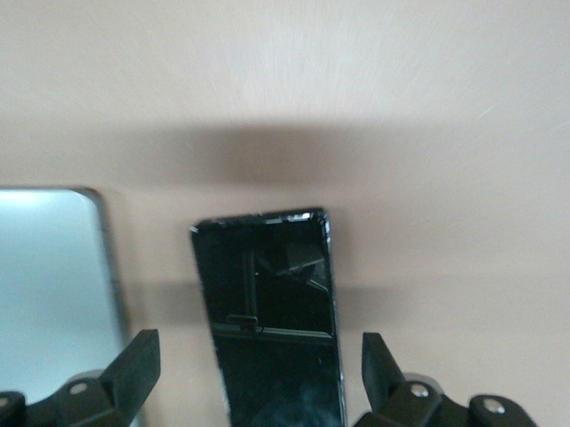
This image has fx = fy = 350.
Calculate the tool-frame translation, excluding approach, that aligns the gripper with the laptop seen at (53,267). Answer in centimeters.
11.4cm to the left and 2.9cm up

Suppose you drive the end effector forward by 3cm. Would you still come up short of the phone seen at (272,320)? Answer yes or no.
no

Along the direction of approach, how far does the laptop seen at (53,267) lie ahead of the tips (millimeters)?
24mm

